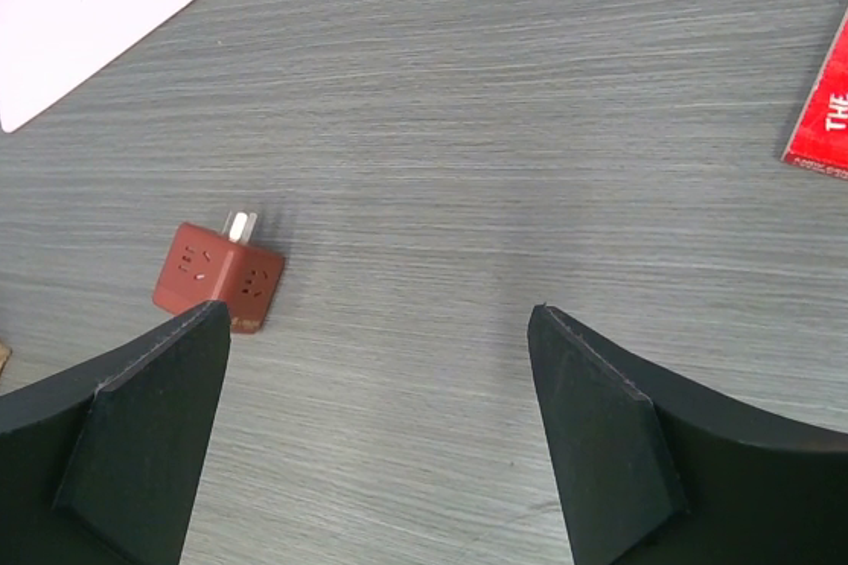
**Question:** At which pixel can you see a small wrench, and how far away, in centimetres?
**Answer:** The camera can't see the small wrench from here.

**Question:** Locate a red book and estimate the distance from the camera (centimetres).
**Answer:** column 835, row 92, 28.9 centimeters

